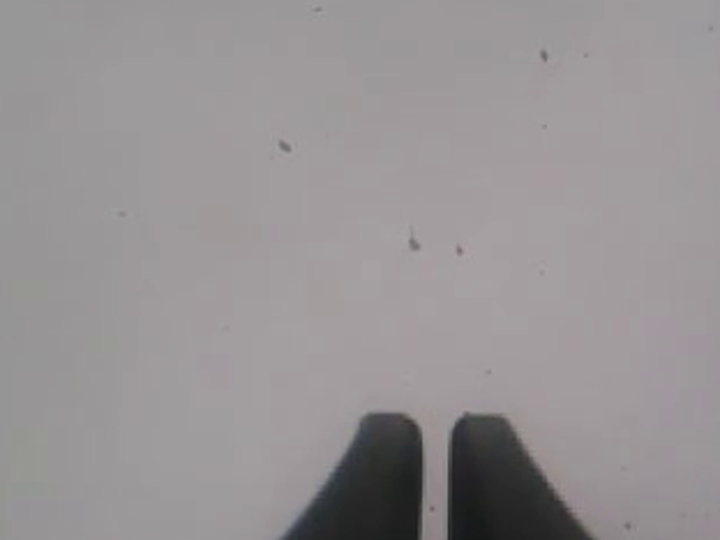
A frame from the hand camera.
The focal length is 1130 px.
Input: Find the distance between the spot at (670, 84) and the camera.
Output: 54.2cm
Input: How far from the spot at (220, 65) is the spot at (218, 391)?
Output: 15.6cm
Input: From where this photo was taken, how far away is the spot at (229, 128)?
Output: 55.2cm
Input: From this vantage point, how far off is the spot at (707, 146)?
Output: 53.9cm
